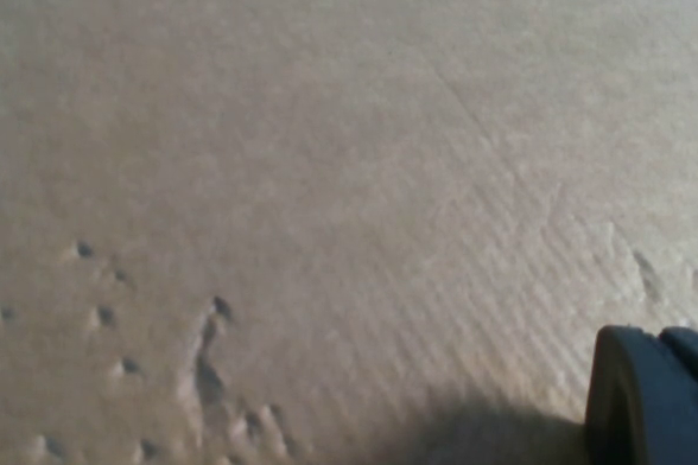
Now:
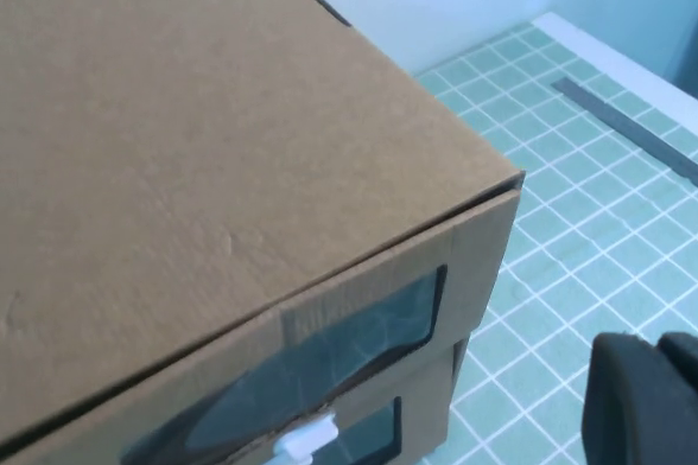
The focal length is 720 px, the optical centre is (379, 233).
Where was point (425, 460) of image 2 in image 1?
out of view
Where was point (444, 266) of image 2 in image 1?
out of view
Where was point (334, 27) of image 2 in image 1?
out of view
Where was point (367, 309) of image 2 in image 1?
out of view
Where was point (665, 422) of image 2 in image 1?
on the gripper
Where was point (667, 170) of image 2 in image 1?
out of view
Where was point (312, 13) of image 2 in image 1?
out of view
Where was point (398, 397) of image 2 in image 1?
out of view
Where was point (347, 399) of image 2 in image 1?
out of view
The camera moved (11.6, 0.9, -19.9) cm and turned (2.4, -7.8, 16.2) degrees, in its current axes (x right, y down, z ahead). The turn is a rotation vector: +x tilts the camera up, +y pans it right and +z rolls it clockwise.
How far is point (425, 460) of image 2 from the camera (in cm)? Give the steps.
Match in image 1: out of view, so can't triangulate
Estimated depth ≈ 56.5 cm
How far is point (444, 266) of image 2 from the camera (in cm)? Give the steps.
Match in image 1: out of view, so can't triangulate
Estimated depth ≈ 36.1 cm
